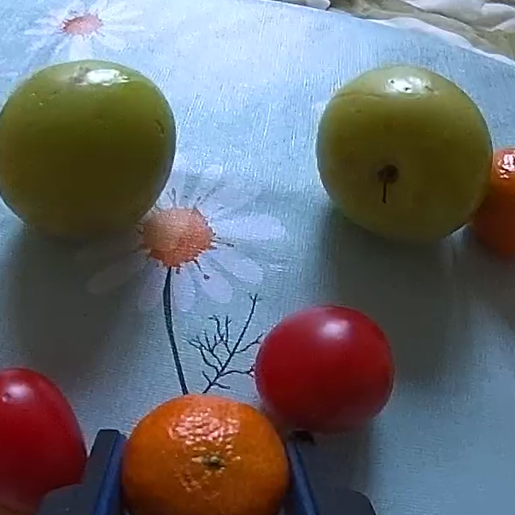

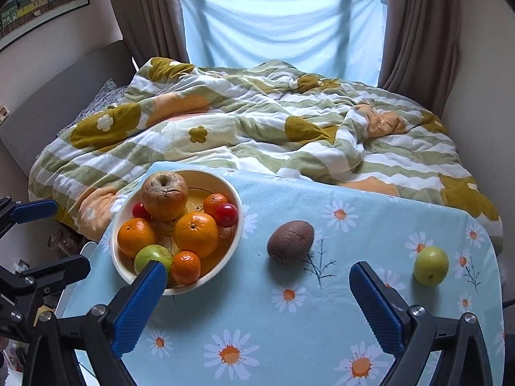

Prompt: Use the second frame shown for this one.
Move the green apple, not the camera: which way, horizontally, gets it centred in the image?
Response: Left

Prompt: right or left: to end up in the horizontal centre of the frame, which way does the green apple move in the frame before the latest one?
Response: Left

